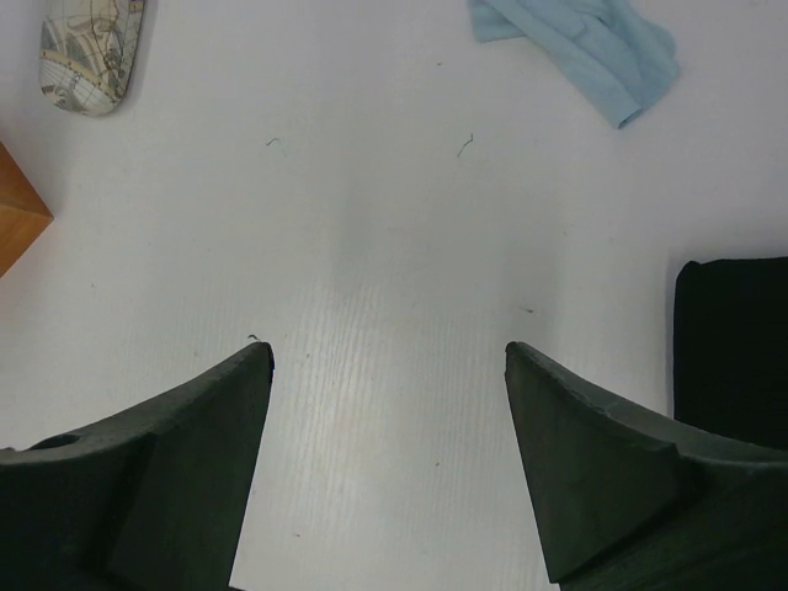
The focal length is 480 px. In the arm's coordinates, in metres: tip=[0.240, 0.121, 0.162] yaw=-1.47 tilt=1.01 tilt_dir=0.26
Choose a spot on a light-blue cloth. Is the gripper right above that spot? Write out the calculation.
Light-blue cloth: at (613, 54)
Spot straight below the gripper: (450, 348)
Offset right in the picture: about 0.100 m
Offset up in the picture: about 0.171 m
Picture right, in the arm's axes = (cos(yaw), sin(yaw)) = (cos(-1.47), sin(-1.47)) = (0.101, -0.995)
Picture up, in the arm's axes = (-sin(yaw), cos(yaw)) = (0.995, 0.101)
Move = offset right * picture right + offset up * picture up = 0.100 * (0.101, -0.995) + 0.171 * (0.995, 0.101) = (0.180, -0.082) m
Target = tip + move = (0.240, 0.121) + (0.180, -0.082) = (0.420, 0.039) m
Length of the move = sqrt(0.180^2 + (-0.082)^2) = 0.198 m
Lined up (within 0.02 m)? 0.198 >= 0.02, so no
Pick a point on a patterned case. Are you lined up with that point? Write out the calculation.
Patterned case: at (89, 36)
Spot straight below the gripper: (450, 348)
Offset right in the picture: about -0.249 m
Offset up in the picture: about 0.221 m
Picture right, in the arm's axes = (cos(yaw), sin(yaw)) = (cos(-1.47), sin(-1.47)) = (0.101, -0.995)
Picture up, in the arm's axes = (-sin(yaw), cos(yaw)) = (0.995, 0.101)
Move = offset right * picture right + offset up * picture up = -0.249 * (0.101, -0.995) + 0.221 * (0.995, 0.101) = (0.195, 0.270) m
Target = tip + move = (0.240, 0.121) + (0.195, 0.270) = (0.435, 0.391) m
Length of the move = sqrt(0.195^2 + 0.270^2) = 0.333 m
Lined up (within 0.02 m)? 0.333 >= 0.02, so no
